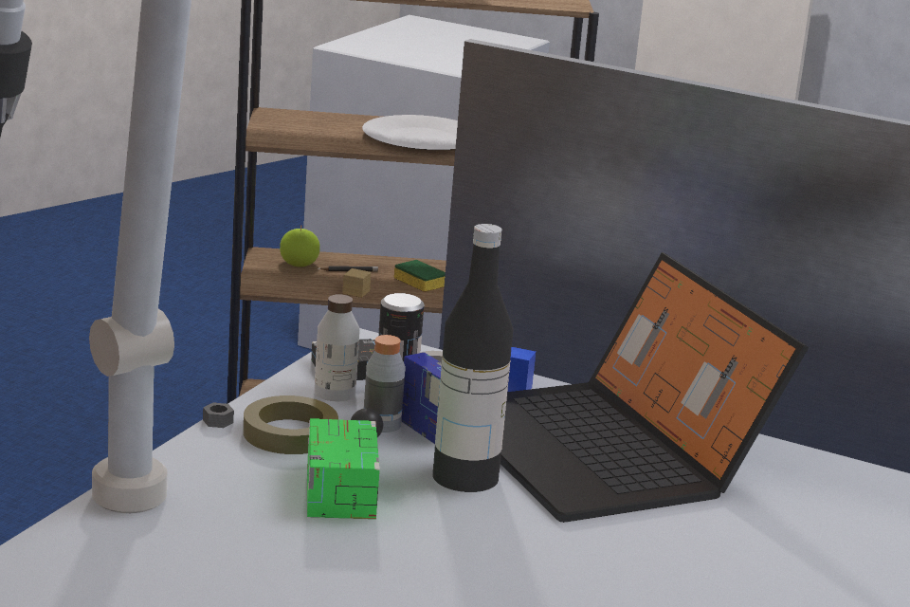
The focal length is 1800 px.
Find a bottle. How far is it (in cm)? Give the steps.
Pixel: (386, 381)
Edge pixels: (382, 418), (388, 335)
Size in pixels = √((388 - 382)² + (418 - 335)²) = 83 px
True size ≈ 10.0 cm
Distance from the camera = focal length · true size / size in pixels = 1800 · 10.0 / 83 = 216.9 cm
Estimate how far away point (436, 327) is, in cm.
447.8
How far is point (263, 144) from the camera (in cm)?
328.8
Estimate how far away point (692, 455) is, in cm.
210.4
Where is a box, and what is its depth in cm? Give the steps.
Pixel: (342, 469)
Edge pixels: (307, 467), (379, 470)
Size in pixels = √((379 - 307)² + (470 - 467)²) = 72 px
True size ≈ 7.7 cm
Distance from the camera = focal length · true size / size in pixels = 1800 · 7.7 / 72 = 192.5 cm
